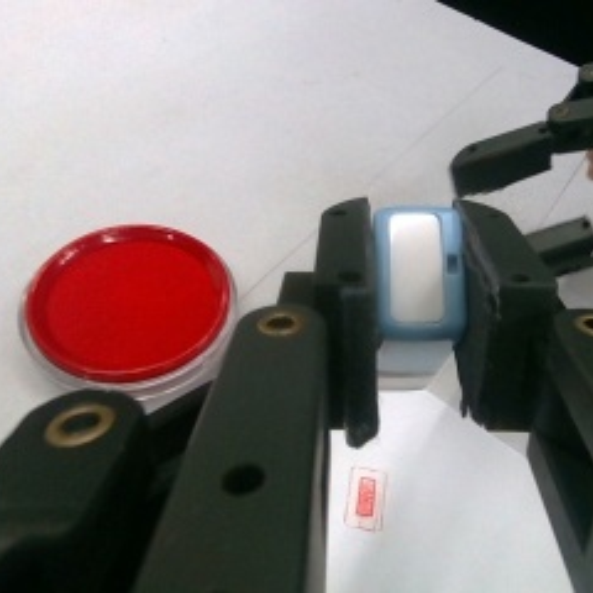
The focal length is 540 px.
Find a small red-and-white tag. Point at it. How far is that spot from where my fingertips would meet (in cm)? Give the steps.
Where the fingertips would meet: at (397, 273), depth: about 10.8 cm
Small red-and-white tag: at (366, 485), depth: about 19.9 cm
Forward = object depth - fingertip depth = 19.9 - 10.8 = 9.1 cm
Right of the fingertips: about -0.7 cm
Down from the fingertips: about 7.5 cm
Distance = sqrt(forward^2 + right^2 + down^2) = sqrt(9.1^2 + (-0.7)^2 + 7.5^2) = 11.8 cm
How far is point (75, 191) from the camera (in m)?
0.256
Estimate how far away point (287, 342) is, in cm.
7.5
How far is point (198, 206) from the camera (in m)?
0.267
